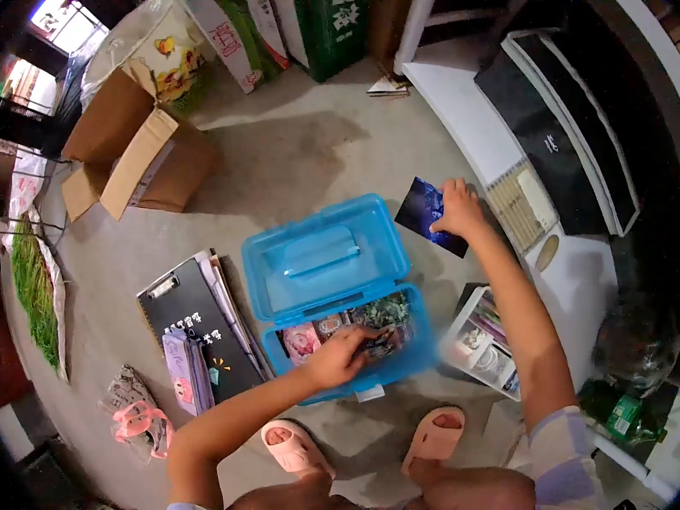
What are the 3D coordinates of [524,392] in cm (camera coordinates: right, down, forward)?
(22.2, 17.0, 22.7)

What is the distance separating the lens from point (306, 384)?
13.45 inches

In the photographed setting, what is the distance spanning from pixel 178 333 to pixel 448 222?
542 mm

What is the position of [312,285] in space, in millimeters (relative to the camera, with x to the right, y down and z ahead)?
(-46, 52, 441)

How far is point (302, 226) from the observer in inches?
17.86

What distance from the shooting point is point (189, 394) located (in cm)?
43.0

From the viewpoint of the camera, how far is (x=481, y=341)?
0.39 meters

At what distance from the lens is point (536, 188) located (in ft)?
1.21

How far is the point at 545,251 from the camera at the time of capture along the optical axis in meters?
0.38

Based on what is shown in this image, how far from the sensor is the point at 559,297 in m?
0.37

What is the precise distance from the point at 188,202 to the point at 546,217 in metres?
0.71

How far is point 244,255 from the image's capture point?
1.403ft

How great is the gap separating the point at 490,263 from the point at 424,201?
0.19 meters

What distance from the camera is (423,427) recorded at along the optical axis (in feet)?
1.52

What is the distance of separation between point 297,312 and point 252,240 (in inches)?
5.95

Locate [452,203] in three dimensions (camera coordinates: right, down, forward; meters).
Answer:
(0.189, -0.088, 0.407)

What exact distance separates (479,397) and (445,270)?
33.1 centimetres

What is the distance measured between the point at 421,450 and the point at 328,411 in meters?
0.24
